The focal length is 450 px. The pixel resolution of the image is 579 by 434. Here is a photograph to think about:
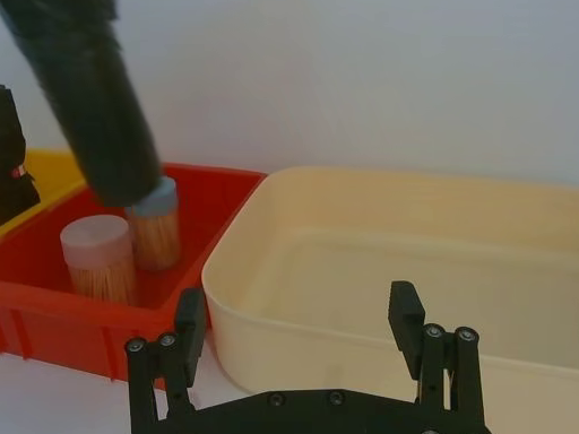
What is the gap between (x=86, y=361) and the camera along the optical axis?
1.037 ft

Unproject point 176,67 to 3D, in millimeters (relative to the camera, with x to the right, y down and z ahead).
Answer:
(-134, -178, 519)

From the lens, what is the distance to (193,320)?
0.505 feet

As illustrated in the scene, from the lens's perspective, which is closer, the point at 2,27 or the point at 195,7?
the point at 195,7

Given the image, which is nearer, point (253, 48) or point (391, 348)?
point (391, 348)

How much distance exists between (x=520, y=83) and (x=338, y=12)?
0.661ft

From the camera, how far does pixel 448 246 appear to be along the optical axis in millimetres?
483

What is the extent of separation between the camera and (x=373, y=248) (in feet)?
1.58

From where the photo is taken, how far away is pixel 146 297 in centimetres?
39.9

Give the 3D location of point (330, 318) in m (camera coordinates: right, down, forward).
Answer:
(0.035, 0.086, 0.385)

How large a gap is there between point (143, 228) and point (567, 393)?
0.33 m

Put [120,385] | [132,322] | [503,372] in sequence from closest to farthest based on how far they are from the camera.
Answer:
[503,372] → [132,322] → [120,385]

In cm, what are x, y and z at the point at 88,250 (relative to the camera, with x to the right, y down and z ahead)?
(-14.6, 2.4, 32.0)

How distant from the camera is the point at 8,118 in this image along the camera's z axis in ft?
1.38

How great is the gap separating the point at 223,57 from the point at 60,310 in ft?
1.11

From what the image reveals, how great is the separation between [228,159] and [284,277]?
0.19m

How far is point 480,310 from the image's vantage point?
39.6 centimetres

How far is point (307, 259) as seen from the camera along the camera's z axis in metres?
0.46

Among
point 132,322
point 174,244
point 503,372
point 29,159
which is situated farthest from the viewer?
point 29,159

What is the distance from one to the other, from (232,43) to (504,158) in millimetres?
329

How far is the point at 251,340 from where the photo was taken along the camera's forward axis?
0.27 metres

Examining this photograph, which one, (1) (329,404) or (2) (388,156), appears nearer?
(1) (329,404)

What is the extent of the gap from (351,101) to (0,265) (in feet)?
1.23
